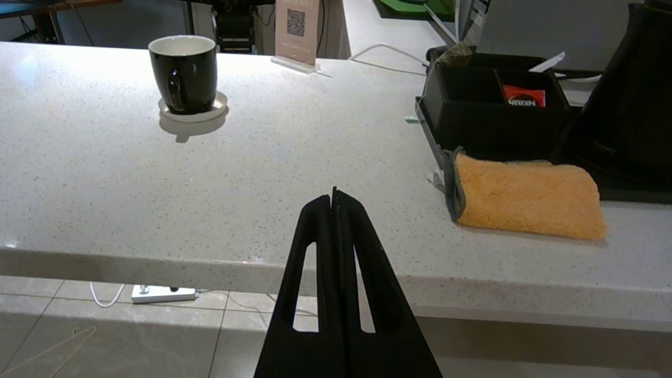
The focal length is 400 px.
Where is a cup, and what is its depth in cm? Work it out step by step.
Position in the image: (184, 71)
Endpoints: (181, 35), (185, 114)
Apparent span = √((185 − 181)² + (114 − 35)²) = 79 px
Actual span ≈ 10.8 cm
Distance = focal length × actual span ÷ apparent span = 400 × 10.8 ÷ 79 = 54.7 cm
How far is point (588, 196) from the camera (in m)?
0.42
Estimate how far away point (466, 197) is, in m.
0.40
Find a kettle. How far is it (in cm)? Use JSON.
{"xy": [641, 91], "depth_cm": 44.5}
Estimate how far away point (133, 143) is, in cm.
51.6
